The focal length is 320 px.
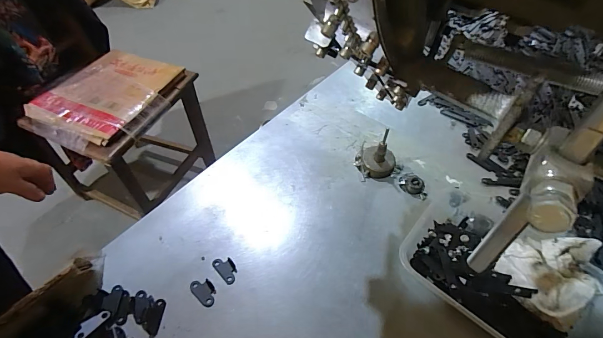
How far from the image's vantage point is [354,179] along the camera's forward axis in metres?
0.384

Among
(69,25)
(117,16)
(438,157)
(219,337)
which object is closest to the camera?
(219,337)

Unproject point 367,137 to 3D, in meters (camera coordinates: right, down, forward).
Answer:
(0.087, -0.042, 0.423)

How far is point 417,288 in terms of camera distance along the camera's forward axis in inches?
12.03

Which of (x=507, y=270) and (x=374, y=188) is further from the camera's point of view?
(x=374, y=188)

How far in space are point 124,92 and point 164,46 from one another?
1382mm

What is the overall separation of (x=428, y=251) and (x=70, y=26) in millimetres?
1235

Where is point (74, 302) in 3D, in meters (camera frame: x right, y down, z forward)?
(-0.208, 0.122, 0.295)

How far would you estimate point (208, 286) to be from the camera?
306 mm

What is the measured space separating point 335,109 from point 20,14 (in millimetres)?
1006

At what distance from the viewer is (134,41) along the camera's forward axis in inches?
81.69

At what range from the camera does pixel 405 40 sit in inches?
6.77

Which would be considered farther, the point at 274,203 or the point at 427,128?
the point at 427,128

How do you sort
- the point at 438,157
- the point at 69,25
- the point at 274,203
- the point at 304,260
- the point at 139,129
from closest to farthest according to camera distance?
the point at 304,260 < the point at 274,203 < the point at 438,157 < the point at 139,129 < the point at 69,25

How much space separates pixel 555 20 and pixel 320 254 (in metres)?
0.256

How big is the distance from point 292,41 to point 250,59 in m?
0.311

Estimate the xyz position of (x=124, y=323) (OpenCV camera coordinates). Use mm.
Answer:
(-158, 138, 287)

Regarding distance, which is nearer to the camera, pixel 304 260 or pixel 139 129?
pixel 304 260

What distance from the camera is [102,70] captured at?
3.282 feet

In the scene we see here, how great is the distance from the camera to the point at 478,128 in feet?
1.429

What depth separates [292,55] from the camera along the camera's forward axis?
211.9 centimetres

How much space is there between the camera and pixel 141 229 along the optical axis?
34.3 cm

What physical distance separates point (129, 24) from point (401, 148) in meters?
2.311
